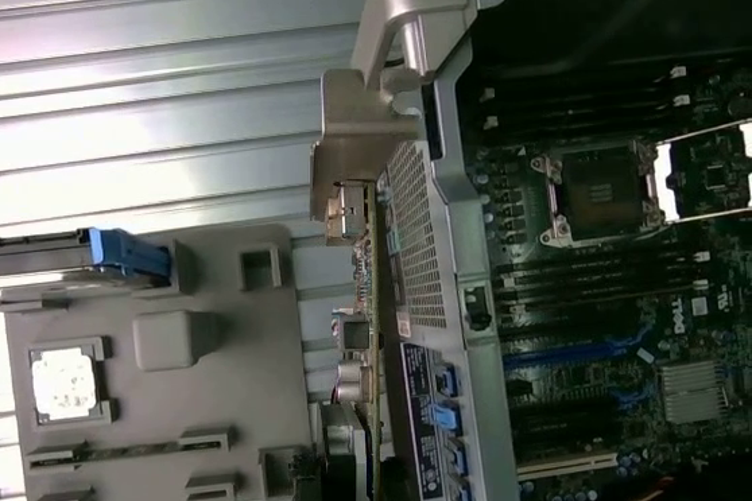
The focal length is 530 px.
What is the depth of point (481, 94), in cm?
38.0
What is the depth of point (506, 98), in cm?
38.6
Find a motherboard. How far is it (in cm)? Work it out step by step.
Pixel: (609, 178)
Edge pixels: (605, 70), (629, 480)
Size in pixels = sqrt((629 - 605)^2 + (480 - 70)^2) = 411 px
True size: about 30.9 cm
Distance = focal length * true size / size in pixels = 530 * 30.9 / 411 = 39.8 cm
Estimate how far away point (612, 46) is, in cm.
36.1
